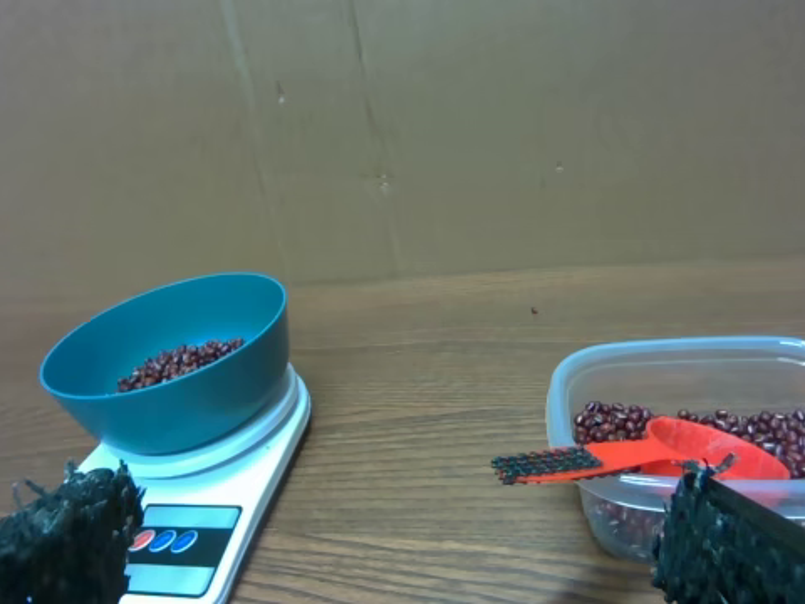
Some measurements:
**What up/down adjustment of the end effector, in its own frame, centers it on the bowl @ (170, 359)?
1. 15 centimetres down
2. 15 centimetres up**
1

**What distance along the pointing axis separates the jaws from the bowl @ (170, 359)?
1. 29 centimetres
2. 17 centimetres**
1

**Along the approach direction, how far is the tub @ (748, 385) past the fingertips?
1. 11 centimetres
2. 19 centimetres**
2

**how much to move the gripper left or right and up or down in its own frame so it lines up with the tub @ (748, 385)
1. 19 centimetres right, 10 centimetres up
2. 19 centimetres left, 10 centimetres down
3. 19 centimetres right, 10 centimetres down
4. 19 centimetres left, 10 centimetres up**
3

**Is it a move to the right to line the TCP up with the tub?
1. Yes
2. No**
1

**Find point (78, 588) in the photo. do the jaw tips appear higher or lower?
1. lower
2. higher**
2

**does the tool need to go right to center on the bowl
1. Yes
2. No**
2

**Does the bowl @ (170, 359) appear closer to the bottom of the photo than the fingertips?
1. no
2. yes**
1

